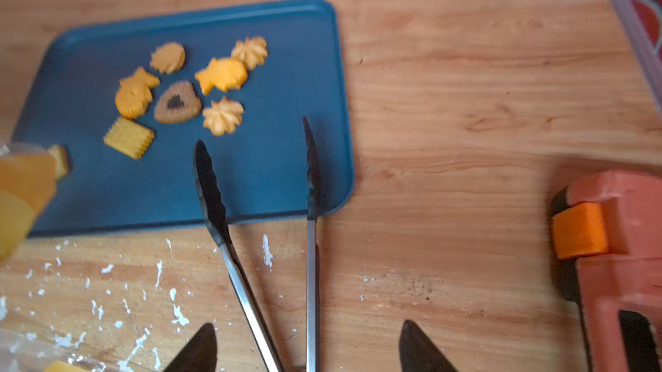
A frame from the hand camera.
[request] Could the robot's hand more easily wrap fully around the blue tray at pixel x=118, y=193 than around the cookie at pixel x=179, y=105?
1: yes
2: no
[reply] 2
[request] Which image half, left or right, should the arm drop a lid in so it shares a side with the cookie?
1: right
2: left
[reply] 2
[request] Which of the cookie or the blue tray at pixel x=118, y=193 would throw a shadow covering less area if both stood equally far from a single light?
1: the blue tray
2: the cookie
[reply] 2
[request] Would someone who claims the cookie lies left of the image centre be mistaken?
1: no
2: yes
[reply] 1
